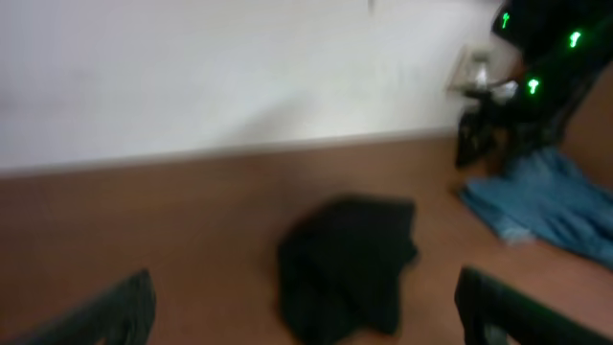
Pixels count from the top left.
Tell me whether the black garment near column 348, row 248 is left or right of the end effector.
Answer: right
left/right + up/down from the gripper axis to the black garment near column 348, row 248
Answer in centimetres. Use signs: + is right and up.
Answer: [6, -22]
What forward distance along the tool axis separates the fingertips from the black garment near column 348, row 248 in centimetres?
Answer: 27
